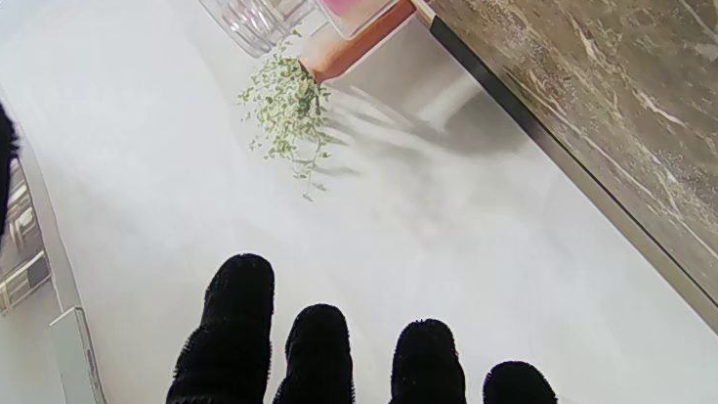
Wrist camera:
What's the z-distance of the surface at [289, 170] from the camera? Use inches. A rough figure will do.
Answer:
28
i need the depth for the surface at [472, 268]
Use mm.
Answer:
595
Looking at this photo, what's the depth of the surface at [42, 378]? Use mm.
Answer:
747
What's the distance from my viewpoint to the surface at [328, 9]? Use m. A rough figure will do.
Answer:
0.18
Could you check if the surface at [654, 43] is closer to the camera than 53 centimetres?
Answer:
yes
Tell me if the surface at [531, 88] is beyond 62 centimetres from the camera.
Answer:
no
